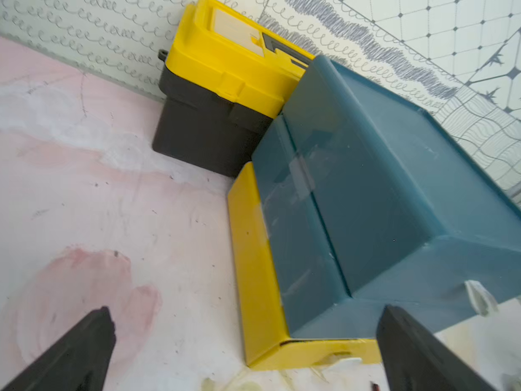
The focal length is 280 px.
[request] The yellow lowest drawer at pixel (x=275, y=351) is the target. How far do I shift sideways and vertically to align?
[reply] 0.026 m to the right / 0.161 m down.
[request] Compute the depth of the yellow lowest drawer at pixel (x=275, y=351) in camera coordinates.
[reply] About 0.249 m.
